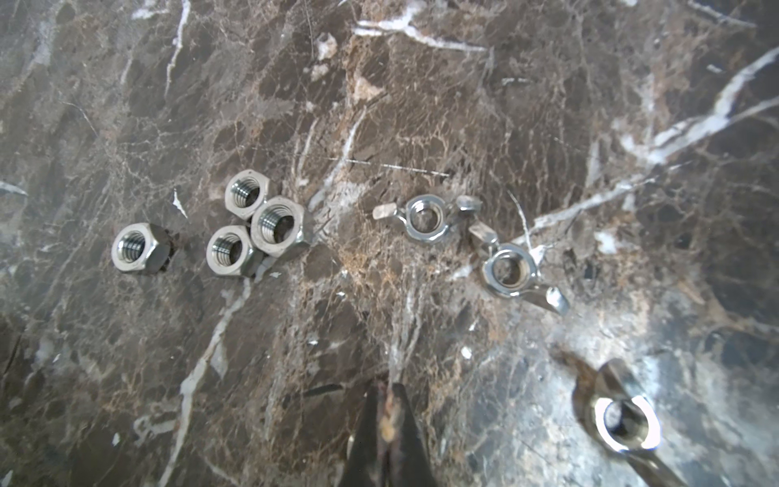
### Does the width of the stray nut seen at (282, 222) exceed 2.3 inches?
a. No
b. Yes
a. No

### How far is the stray nut seen at (282, 222) located from the silver nut seen at (142, 242)?
a. 2.8 inches
b. 5.5 inches
a. 2.8 inches

